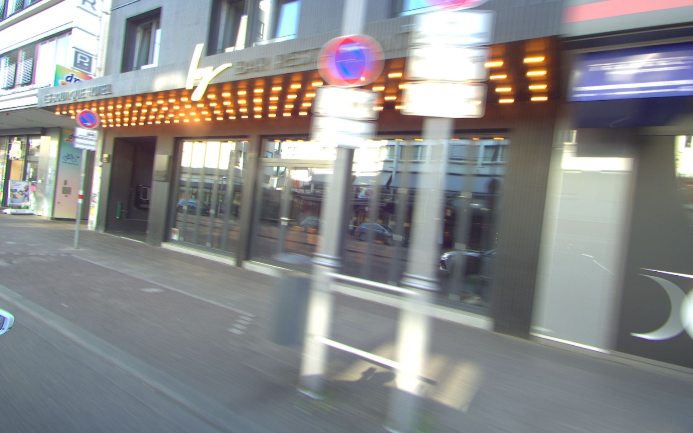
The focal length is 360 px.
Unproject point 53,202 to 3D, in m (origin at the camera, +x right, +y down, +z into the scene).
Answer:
(-11.41, -0.87, 13.80)

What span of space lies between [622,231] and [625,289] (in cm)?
73

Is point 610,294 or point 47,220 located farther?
point 47,220

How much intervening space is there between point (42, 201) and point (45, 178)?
0.89 m

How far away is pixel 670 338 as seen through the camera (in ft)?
14.4

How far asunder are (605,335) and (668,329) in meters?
0.65

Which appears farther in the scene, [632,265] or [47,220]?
[47,220]

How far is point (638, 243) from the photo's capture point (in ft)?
15.2

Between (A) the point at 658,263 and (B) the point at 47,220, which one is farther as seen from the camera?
(B) the point at 47,220

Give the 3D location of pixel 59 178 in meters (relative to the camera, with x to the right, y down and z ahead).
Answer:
(-10.69, -1.70, 13.19)

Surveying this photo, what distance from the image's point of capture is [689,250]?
4.34m

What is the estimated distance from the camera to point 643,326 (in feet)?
14.9

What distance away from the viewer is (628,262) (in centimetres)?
463

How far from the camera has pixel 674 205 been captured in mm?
4429

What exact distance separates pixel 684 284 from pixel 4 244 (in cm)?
1278

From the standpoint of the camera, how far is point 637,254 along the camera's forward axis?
4.61m

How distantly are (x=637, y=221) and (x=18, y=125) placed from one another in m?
19.5

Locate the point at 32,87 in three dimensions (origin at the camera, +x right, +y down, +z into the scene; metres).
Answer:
(-13.28, -5.60, 14.98)

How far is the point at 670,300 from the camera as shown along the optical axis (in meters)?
4.40

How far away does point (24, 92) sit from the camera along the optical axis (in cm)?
1545

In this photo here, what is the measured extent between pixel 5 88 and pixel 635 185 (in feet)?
76.8
